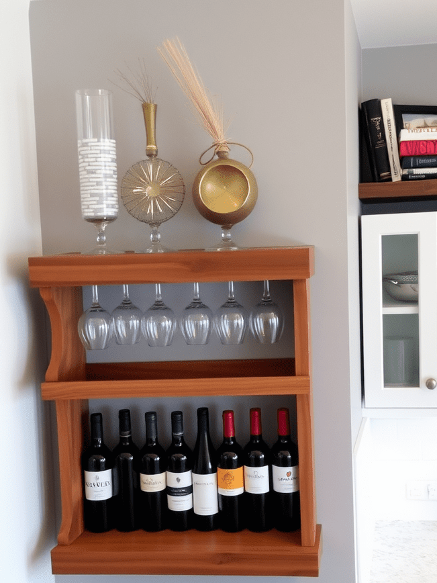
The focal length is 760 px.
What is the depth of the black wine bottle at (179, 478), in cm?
182.6
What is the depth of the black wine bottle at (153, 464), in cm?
183.6
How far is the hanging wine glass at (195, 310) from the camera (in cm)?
173.0
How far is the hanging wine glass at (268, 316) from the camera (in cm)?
173.7
